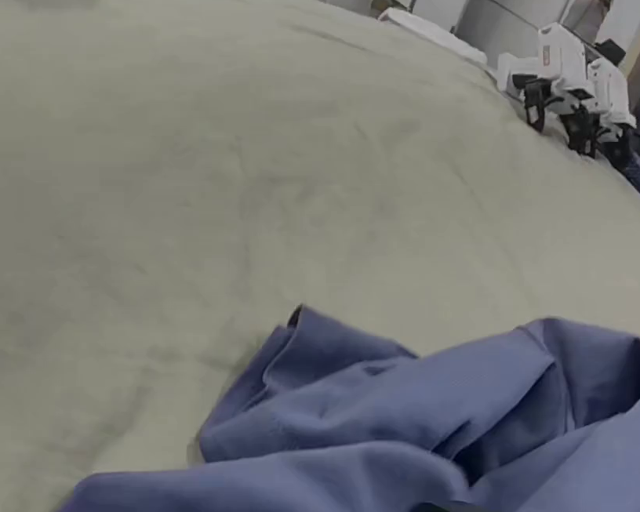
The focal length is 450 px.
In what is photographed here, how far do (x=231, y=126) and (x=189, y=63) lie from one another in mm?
115

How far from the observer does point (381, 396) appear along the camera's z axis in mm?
138

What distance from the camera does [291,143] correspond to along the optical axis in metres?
0.31

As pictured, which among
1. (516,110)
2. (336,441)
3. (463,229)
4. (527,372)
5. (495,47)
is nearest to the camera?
(336,441)

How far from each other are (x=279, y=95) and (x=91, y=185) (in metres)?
0.21

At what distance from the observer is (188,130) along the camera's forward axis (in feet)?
0.91

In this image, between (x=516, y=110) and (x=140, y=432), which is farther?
(x=516, y=110)

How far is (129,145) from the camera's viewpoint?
0.24 meters

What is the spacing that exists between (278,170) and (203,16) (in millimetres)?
328

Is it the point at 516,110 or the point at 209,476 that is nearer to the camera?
the point at 209,476

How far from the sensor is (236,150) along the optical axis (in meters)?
0.28

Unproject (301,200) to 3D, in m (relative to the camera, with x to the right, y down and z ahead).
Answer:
(-0.010, -0.033, 0.266)

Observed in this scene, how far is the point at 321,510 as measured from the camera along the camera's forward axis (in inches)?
4.25

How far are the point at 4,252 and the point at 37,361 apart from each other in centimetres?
6.0

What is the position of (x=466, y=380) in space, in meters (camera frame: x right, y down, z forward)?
(0.051, 0.039, 0.144)

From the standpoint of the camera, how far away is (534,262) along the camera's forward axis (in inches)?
13.51

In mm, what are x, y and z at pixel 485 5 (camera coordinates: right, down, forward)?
(1531, -2007, 3289)

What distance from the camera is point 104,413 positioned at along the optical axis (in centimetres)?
13.2

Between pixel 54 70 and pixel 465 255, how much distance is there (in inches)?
12.99

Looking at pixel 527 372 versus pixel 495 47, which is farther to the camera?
pixel 495 47

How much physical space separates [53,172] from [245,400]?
6.23 inches

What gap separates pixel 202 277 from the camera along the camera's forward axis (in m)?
0.19

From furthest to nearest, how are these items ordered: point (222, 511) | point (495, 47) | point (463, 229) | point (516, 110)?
1. point (495, 47)
2. point (516, 110)
3. point (463, 229)
4. point (222, 511)
